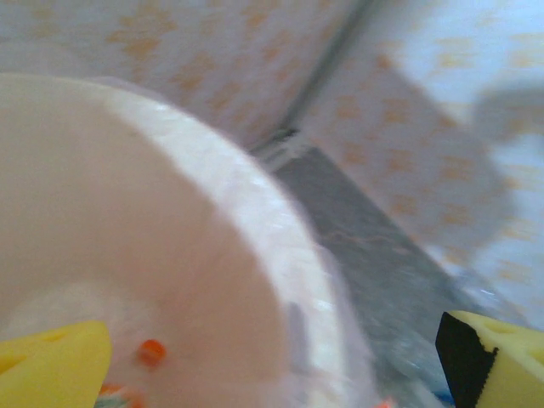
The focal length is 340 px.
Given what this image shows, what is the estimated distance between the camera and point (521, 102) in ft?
1.546

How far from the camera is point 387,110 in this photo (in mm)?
594

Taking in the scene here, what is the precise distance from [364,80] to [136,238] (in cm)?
48.6

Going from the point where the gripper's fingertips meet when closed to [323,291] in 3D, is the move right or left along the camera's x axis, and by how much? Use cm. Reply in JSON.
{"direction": "right", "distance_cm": 2.9}

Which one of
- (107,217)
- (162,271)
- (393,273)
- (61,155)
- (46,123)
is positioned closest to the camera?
(46,123)

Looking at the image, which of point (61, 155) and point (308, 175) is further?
point (308, 175)

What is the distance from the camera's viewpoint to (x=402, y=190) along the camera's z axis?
25.77 inches

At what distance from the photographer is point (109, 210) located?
263 mm

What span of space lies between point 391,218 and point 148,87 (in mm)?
544

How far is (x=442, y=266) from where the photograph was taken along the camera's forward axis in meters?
0.674

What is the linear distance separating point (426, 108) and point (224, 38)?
37.6cm

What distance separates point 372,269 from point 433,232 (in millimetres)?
162

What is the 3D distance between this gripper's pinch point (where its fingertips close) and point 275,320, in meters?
0.124

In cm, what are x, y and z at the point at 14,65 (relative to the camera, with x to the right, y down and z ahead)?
(-15.1, -8.3, 19.8)

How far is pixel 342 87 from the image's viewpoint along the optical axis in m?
0.625

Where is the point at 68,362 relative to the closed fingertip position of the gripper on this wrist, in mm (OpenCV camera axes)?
(-48, 2, -16)

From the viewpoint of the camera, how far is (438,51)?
502 millimetres

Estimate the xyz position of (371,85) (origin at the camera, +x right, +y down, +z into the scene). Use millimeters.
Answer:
(184, -211, 588)

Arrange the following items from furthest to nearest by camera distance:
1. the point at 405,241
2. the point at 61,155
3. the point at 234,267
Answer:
the point at 405,241 > the point at 234,267 > the point at 61,155

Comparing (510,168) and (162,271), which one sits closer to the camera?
(162,271)

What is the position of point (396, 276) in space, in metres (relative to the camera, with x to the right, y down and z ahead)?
(0.238, 0.133, 0.615)

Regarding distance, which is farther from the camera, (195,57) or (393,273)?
(393,273)

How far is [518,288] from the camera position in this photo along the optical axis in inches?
23.97

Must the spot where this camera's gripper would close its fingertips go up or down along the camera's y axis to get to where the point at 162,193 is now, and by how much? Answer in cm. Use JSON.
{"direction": "up", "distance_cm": 4.3}

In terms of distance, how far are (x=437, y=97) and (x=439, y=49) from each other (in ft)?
0.235

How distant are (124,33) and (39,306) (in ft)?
0.884

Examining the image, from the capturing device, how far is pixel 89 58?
0.765 feet
